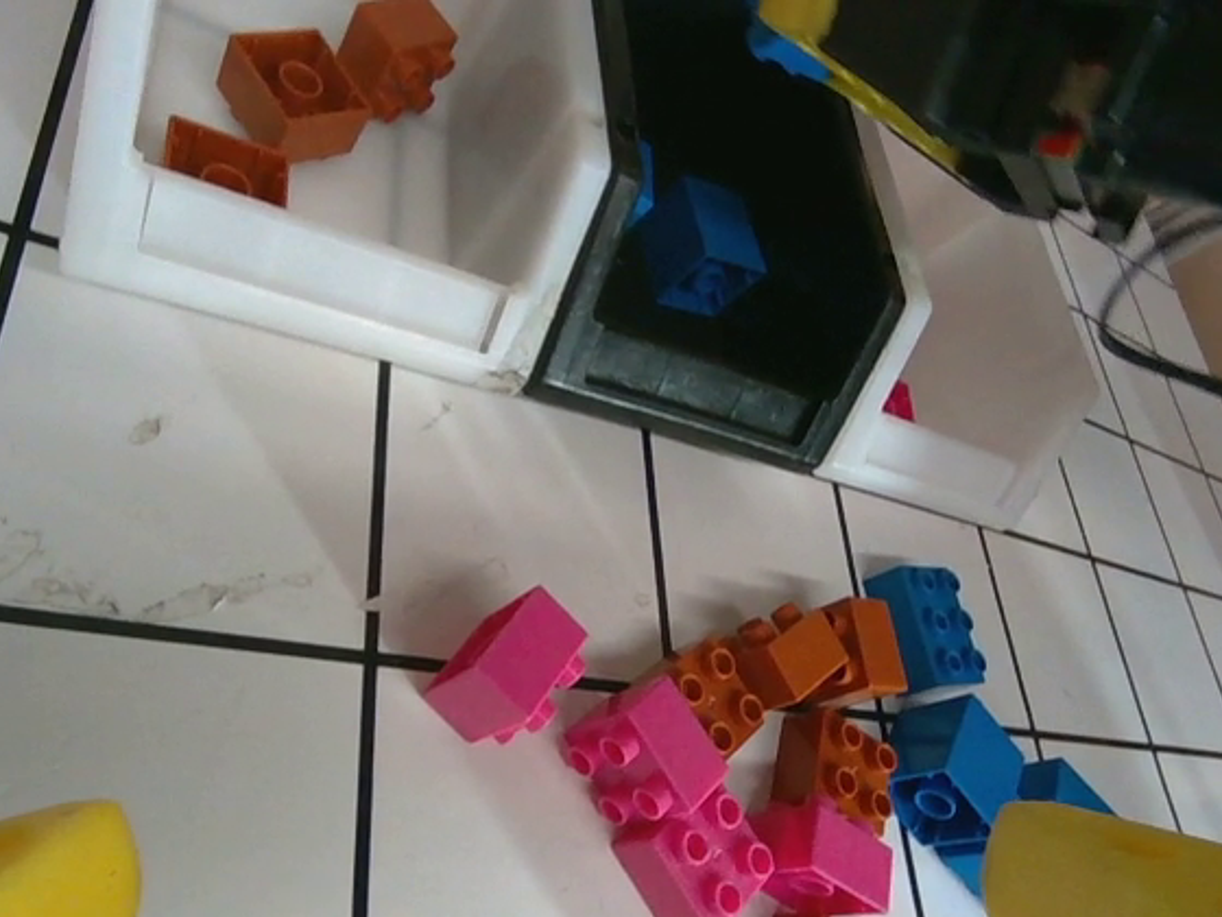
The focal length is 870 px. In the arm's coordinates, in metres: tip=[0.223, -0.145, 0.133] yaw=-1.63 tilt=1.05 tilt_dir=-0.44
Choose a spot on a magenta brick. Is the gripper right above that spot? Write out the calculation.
Magenta brick: at (644, 752)
Going straight down, the gripper lands at: (244, 906)
Error right in the image ≈ 0.089 m
Error up in the image ≈ 0.038 m
Image right, in the arm's axes = (cos(yaw), sin(yaw)) = (cos(-1.63), sin(-1.63)) = (-0.059, -0.998)
Image up, in the arm's axes = (-sin(yaw), cos(yaw)) = (0.998, -0.059)
Move = error right × image right + error up × image up = 0.089 × (-0.059, -0.998) + 0.038 × (0.998, -0.059) = (0.033, -0.091) m
Goal = tip + move = (0.223, -0.145) + (0.033, -0.091) = (0.256, -0.236) m
Distance to move = √(0.033² + (-0.091)²) = 0.097 m
Lined up (within 0.02 m)? 0.097 ≥ 0.02, so no
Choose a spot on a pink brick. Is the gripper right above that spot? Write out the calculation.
Pink brick: at (518, 656)
Going straight down, the gripper lands at: (244, 906)
Error right in the image ≈ 0.049 m
Error up in the image ≈ 0.057 m
Image right, in the arm's axes = (cos(yaw), sin(yaw)) = (cos(-1.63), sin(-1.63)) = (-0.059, -0.998)
Image up, in the arm's axes = (-sin(yaw), cos(yaw)) = (0.998, -0.059)
Move = error right × image right + error up × image up = 0.049 × (-0.059, -0.998) + 0.057 × (0.998, -0.059) = (0.054, -0.052) m
Goal = tip + move = (0.223, -0.145) + (0.054, -0.052) = (0.277, -0.197) m
Distance to move = √(0.054² + (-0.052)²) = 0.075 m
Lined up (within 0.02 m)? 0.075 ≥ 0.02, so no
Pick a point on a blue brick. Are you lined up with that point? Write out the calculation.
Blue brick: at (939, 653)
Going straight down, the gripper lands at: (244, 906)
Error right in the image ≈ 0.234 m
Error up in the image ≈ 0.093 m
Image right, in the arm's axes = (cos(yaw), sin(yaw)) = (cos(-1.63), sin(-1.63)) = (-0.059, -0.998)
Image up, in the arm's axes = (-sin(yaw), cos(yaw)) = (0.998, -0.059)
Move = error right × image right + error up × image up = 0.234 × (-0.059, -0.998) + 0.093 × (0.998, -0.059) = (0.079, -0.239) m
Goal = tip + move = (0.223, -0.145) + (0.079, -0.239) = (0.302, -0.384) m
Distance to move = √(0.079² + (-0.239)²) = 0.252 m
Lined up (within 0.02 m)? 0.252 ≥ 0.02, so no
